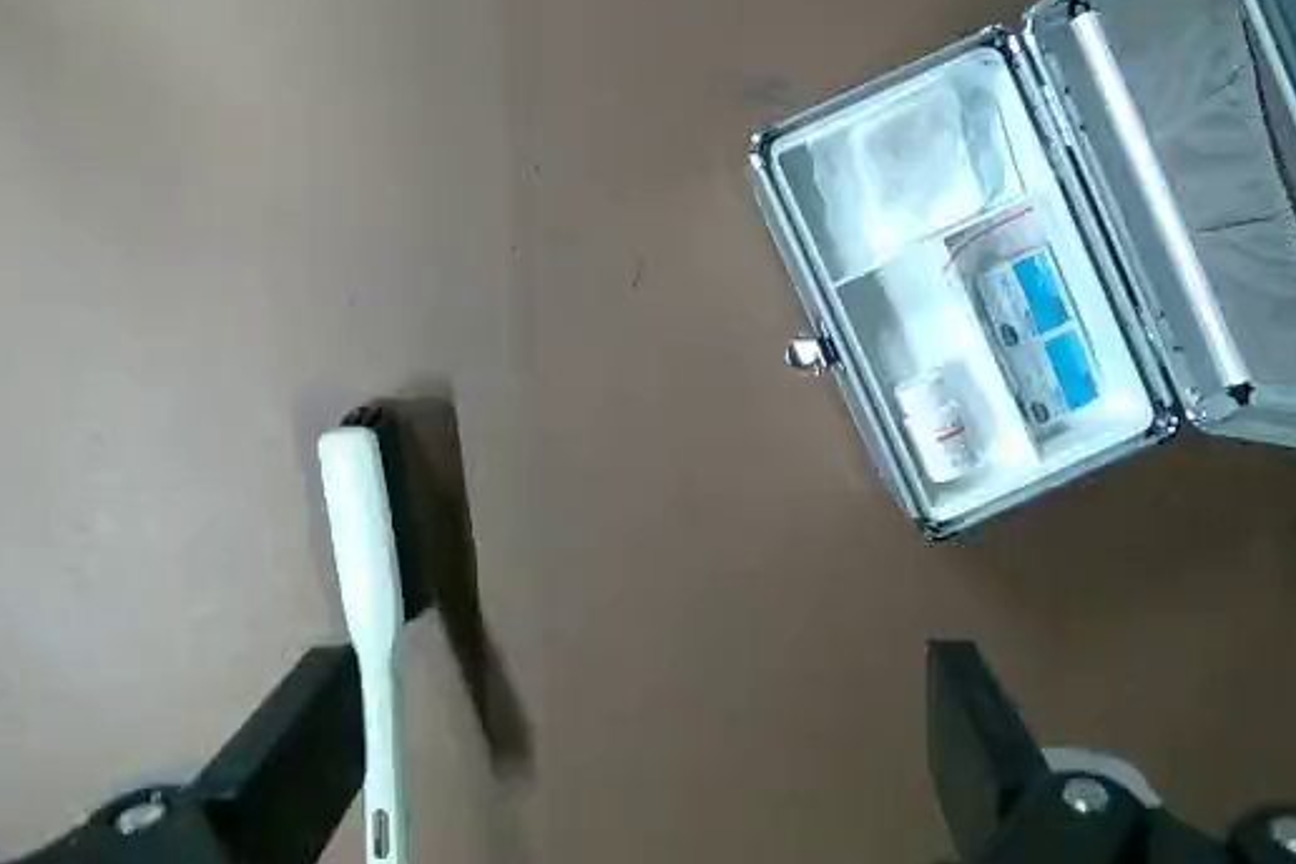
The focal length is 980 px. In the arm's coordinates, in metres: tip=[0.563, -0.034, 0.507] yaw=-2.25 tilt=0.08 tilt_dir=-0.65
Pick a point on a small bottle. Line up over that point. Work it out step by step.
Small bottle: pixel (935, 423)
Spot straight below the gripper: (699, 368)
Gap right in the image ≈ 0.136 m
Gap up in the image ≈ -0.023 m
Image right, in the arm's axes = (cos(yaw), sin(yaw)) = (cos(-2.25), sin(-2.25)) = (-0.628, -0.778)
Image up, in the arm's axes = (-sin(yaw), cos(yaw)) = (0.778, -0.628)
Move = gap right × image right + gap up × image up = 0.136 × (-0.628, -0.778) + (-0.023) × (0.778, -0.628) = (-0.103, -0.091) m
New position = tip + move = (0.563, -0.034) + (-0.103, -0.091) = (0.460, -0.125) m
Length of the move = √((-0.103)² + (-0.091)²) = 0.137 m
Lined up already (within 0.02 m)? 0.137 ≥ 0.02, so no
